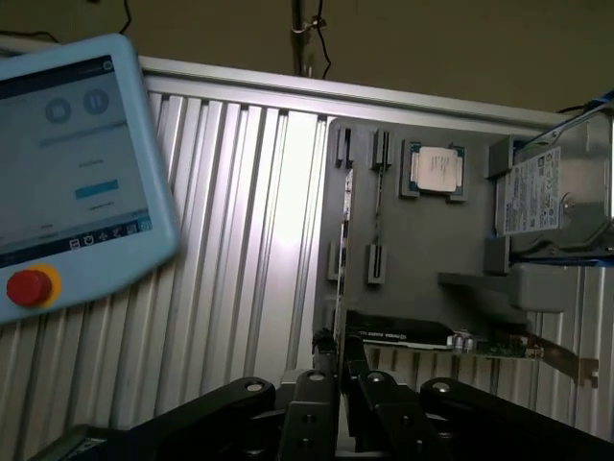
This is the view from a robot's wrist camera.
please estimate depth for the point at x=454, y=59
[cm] 129.5 centimeters
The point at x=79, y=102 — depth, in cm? 33.5 centimeters
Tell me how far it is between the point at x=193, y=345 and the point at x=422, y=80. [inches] 48.4 inches
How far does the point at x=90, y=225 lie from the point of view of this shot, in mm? 329 millimeters
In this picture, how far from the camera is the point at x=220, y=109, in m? 0.377 meters
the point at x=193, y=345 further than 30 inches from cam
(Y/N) N
